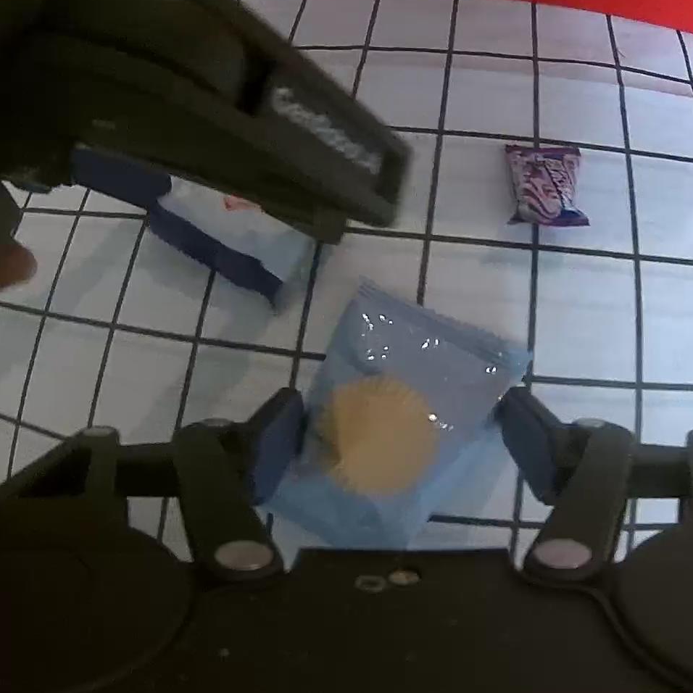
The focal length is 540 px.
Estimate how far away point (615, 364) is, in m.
0.170
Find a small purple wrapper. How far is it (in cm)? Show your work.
Location: (544, 174)
Opposite edges: (512, 188), (576, 183)
Span in the image = √((576 - 512)² + (188 - 183)²) = 64 px
Real span ≈ 2.3 cm
Depth = focal length × real span / span in the image = 540 × 2.3 / 64 = 19.4 cm
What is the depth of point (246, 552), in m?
0.057
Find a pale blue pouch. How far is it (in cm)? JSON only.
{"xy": [462, 367], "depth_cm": 13.7}
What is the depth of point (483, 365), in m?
0.137
